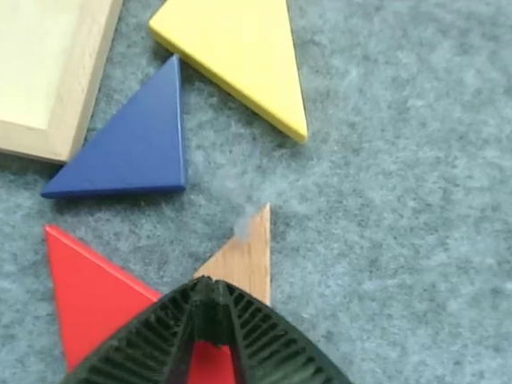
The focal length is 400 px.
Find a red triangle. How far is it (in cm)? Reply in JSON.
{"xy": [100, 296], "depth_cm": 12.6}
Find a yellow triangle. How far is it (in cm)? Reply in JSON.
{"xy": [238, 42], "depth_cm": 13.6}
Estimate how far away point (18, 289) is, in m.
0.132
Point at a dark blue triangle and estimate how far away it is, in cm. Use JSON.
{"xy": [135, 154], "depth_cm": 13.2}
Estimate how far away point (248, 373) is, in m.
0.085
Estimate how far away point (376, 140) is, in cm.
14.2
